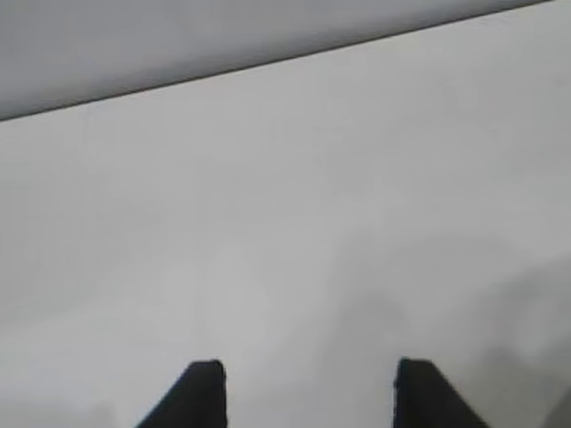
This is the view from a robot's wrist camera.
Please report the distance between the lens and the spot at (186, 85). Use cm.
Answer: 33.2 cm
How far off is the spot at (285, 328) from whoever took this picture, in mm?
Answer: 300 mm
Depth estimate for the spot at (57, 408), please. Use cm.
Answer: 26.7 cm
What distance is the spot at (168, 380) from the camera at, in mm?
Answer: 281 mm
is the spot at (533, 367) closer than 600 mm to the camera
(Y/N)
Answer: Y
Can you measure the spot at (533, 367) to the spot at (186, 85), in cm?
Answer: 19.8 cm
